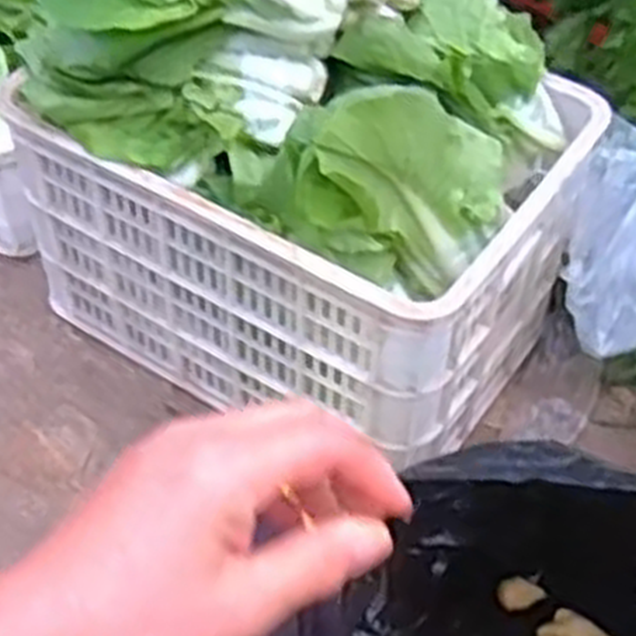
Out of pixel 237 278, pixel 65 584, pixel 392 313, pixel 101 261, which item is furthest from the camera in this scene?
pixel 101 261

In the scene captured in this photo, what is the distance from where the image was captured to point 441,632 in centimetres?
97.7

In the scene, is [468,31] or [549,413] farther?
[549,413]

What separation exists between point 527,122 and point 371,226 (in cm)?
21.3

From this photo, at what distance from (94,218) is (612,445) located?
586 millimetres

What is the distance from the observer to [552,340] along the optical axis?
4.074ft

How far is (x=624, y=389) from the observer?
1212 mm

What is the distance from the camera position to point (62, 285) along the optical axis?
124.5cm

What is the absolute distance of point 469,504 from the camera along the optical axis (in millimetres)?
916

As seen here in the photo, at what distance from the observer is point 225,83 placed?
986mm

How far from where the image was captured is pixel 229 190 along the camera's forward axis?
0.964 meters

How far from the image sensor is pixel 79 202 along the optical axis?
110.2cm

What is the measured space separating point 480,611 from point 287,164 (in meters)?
0.444

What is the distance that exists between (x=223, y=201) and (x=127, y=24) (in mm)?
174

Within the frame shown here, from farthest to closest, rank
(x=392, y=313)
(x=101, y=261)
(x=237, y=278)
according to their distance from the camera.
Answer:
(x=101, y=261) > (x=237, y=278) > (x=392, y=313)

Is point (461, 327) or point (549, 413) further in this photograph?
point (549, 413)

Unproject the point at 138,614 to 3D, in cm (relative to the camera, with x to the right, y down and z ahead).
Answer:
(-5.3, 8.8, 32.4)

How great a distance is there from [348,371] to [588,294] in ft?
0.836

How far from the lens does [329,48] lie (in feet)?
3.315

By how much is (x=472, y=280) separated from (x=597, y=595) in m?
0.319

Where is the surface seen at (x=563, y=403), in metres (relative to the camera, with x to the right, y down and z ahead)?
(0.257, 0.090, 1.153)

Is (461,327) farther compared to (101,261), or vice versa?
(101,261)

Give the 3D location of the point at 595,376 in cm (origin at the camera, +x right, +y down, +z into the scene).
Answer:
(30.1, 6.4, 119.6)
